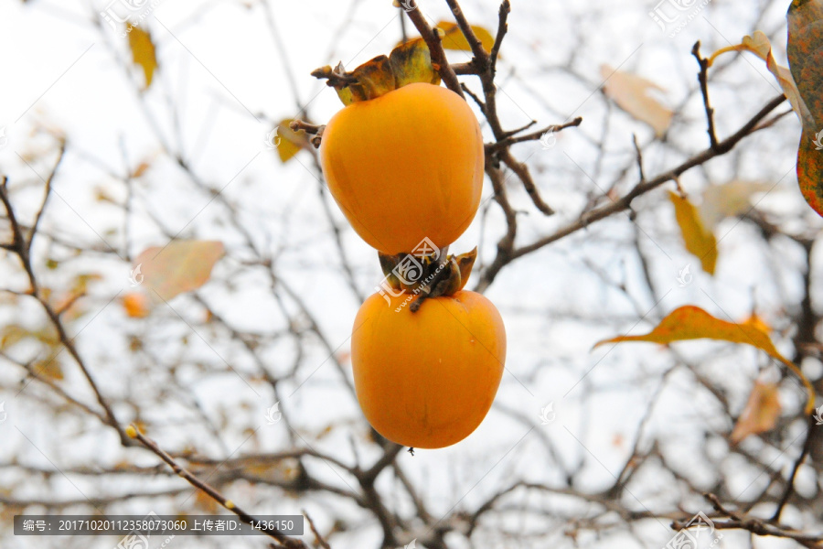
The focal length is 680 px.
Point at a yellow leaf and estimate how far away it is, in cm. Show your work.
Position in the image: (713, 330)
Edge pixels: (598, 341), (810, 383)
Size in pixels = √((810 − 598)² + (383 − 341)²) = 216 px
Actual size ≈ 10.0 cm
Distance = focal length × actual size ÷ size in pixels = 680 × 10.0 ÷ 216 = 31.5 cm
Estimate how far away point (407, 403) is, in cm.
28.1
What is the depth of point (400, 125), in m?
0.26
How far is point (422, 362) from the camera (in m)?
0.28
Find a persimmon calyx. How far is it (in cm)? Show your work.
Position in the image: (382, 73)
Edge pixels: (326, 84), (431, 61)
Size in pixels = √((431 − 326)² + (84 − 61)²) = 107 px
Actual size ≈ 4.3 cm
Distance = focal length × actual size ÷ size in pixels = 680 × 4.3 ÷ 107 = 27.3 cm
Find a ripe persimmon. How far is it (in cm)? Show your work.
Position in the image: (406, 166)
Edge pixels: (395, 90), (413, 249)
Size in pixels = √((413 − 395)² + (249 − 90)²) = 160 px
Actual size ≈ 6.2 cm
Distance = focal length × actual size ÷ size in pixels = 680 × 6.2 ÷ 160 = 26.4 cm
